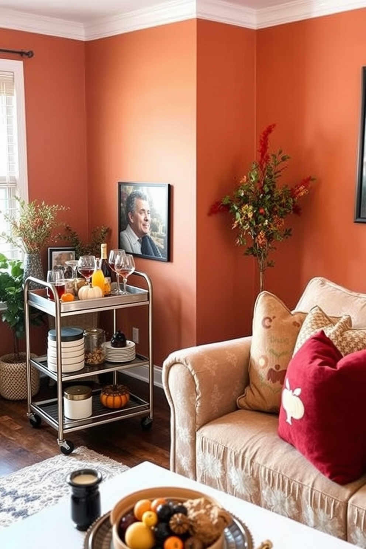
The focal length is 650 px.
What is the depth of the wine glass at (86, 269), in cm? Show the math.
Edge pixels: (92, 255), (89, 286)
Physical span ≈ 16.8 cm
Span in pixels = √((92 - 89)² + (286 - 255)²) = 31 px
Distance = focal length · physical span / span in pixels = 650 · 16.8 / 31 = 352.3 cm
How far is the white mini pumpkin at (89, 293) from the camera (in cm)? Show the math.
Edge pixels: (77, 295), (102, 292)
Physical span ≈ 13.5 cm
Span in pixels = √((102 - 77)² + (295 - 292)²) = 25 px
Distance = focal length · physical span / span in pixels = 650 · 13.5 / 25 = 351.0 cm
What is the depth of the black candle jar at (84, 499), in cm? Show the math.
Edge pixels: (84, 468), (84, 531)
Physical span ≈ 17.2 cm
Span in pixels = 531 - 468 = 63 px
Distance = focal length · physical span / span in pixels = 650 · 17.2 / 63 = 177.5 cm
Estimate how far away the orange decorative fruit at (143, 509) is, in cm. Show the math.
Edge pixels: (149, 500), (134, 516)
Physical span ≈ 5.3 cm
Span in pixels = √((149 - 134)² + (516 - 500)²) = 22 px
Distance = focal length · physical span / span in pixels = 650 · 5.3 / 22 = 156.6 cm
